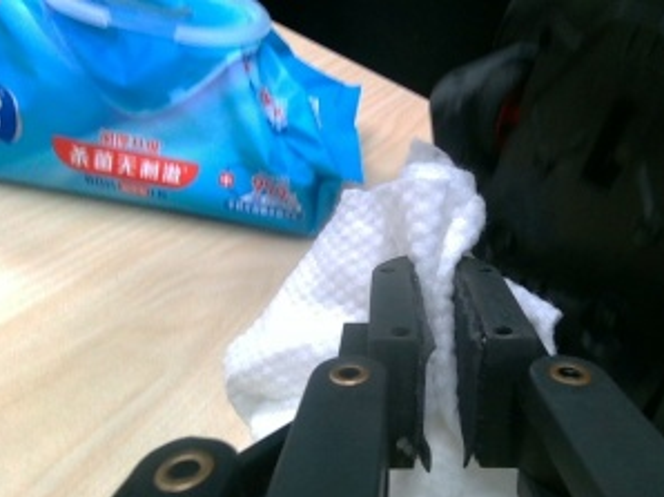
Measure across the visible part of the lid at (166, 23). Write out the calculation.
Physical span ≈ 8.5 cm
Edge pixels: (85, 23), (270, 23)
Span in the image = 270 − 85 = 185 px
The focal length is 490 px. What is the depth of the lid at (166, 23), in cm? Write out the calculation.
Distance = focal length × physical span / span in the image = 490 × 8.5 / 185 = 22.5 cm
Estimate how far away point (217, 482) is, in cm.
5.5
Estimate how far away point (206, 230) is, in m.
0.243
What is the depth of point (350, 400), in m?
0.065
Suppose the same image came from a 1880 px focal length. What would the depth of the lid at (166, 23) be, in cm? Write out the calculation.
Distance = focal length × physical span / span in the image = 1880 × 8.5 / 185 = 86.4 cm
